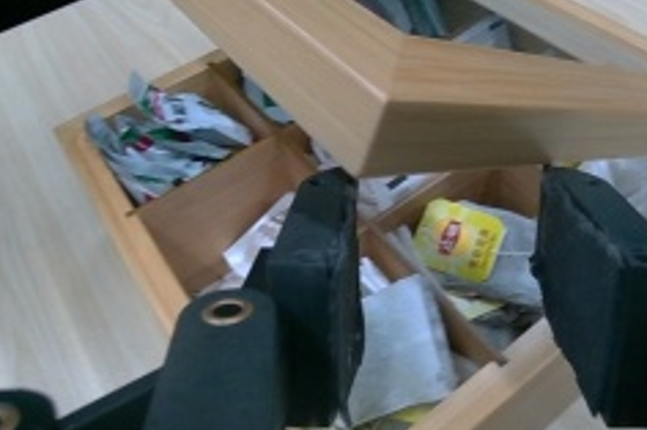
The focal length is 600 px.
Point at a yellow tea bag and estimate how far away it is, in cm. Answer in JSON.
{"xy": [459, 234], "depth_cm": 23.2}
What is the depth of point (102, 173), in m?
0.257
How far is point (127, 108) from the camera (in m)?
0.287
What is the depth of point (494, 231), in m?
0.232
